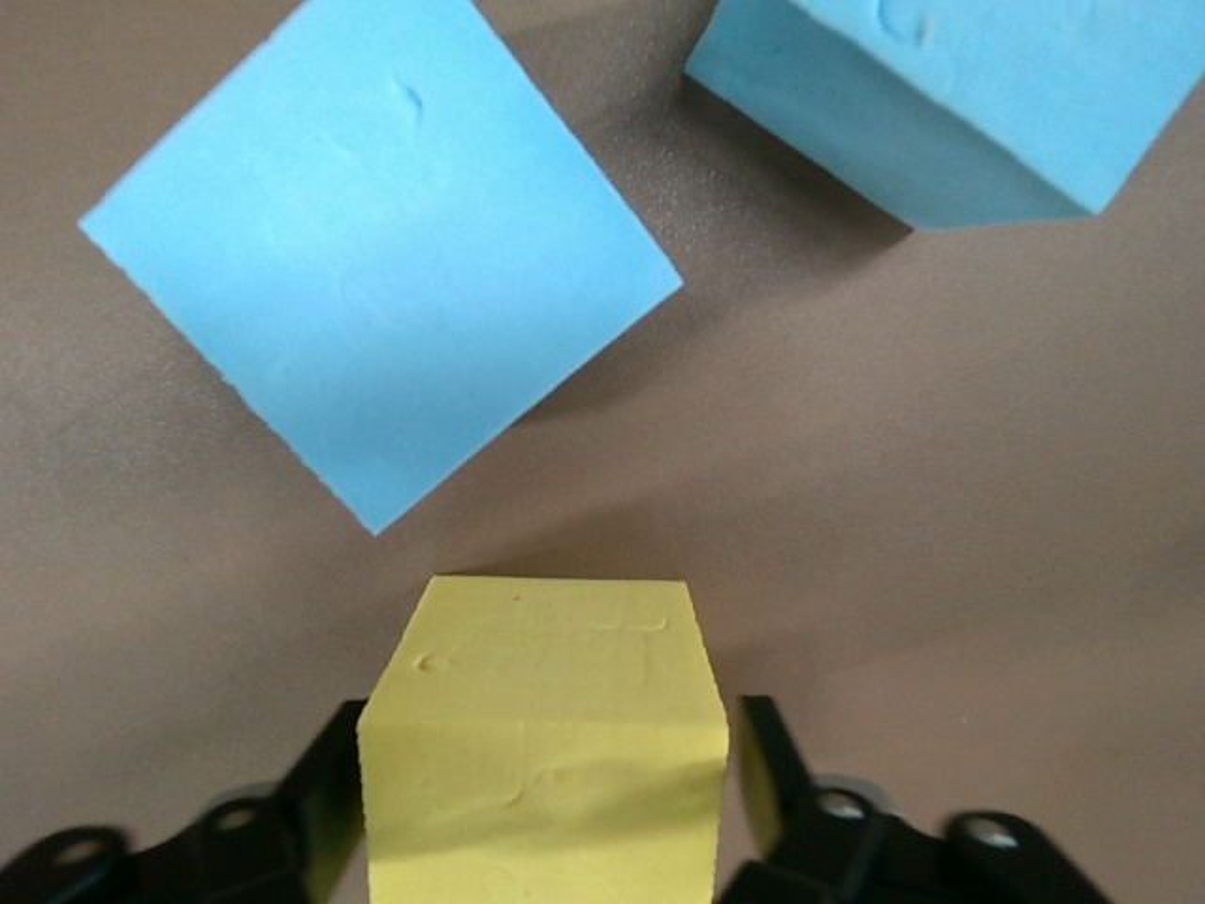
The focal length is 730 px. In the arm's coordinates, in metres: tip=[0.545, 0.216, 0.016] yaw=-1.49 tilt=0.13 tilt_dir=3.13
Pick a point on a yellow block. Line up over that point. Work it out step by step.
Yellow block: at (546, 733)
Going straight down, the gripper lands at: (559, 720)
Gap right in the image ≈ 0.001 m
Gap up in the image ≈ 0.026 m
Image right, in the arm's axes = (cos(yaw), sin(yaw)) = (cos(-1.49), sin(-1.49)) = (0.081, -0.997)
Image up, in the arm's axes = (-sin(yaw), cos(yaw)) = (0.997, 0.081)
Move = gap right · image right + gap up · image up = 0.001 · (0.081, -0.997) + 0.026 · (0.997, 0.081) = (0.026, 0.001) m
Target = tip + move = (0.545, 0.216) + (0.026, 0.001) = (0.571, 0.217) m
Length of the move = √(0.026² + 0.001²) = 0.026 m
Lined up already (within 0.02 m)? 0.026 ≥ 0.02, so no
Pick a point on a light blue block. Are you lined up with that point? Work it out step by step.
Light blue block: at (373, 226)
Going straight down, the gripper lands at: (559, 720)
Gap right in the image ≈ -0.020 m
Gap up in the image ≈ 0.104 m
Image right, in the arm's axes = (cos(yaw), sin(yaw)) = (cos(-1.49), sin(-1.49)) = (0.081, -0.997)
Image up, in the arm's axes = (-sin(yaw), cos(yaw)) = (0.997, 0.081)
Move = gap right · image right + gap up · image up = -0.020 · (0.081, -0.997) + 0.104 · (0.997, 0.081) = (0.102, 0.028) m
Target = tip + move = (0.545, 0.216) + (0.102, 0.028) = (0.647, 0.244) m
Length of the move = √(0.102² + 0.028²) = 0.106 m
Lined up (within 0.02 m)? 0.106 ≥ 0.02, so no
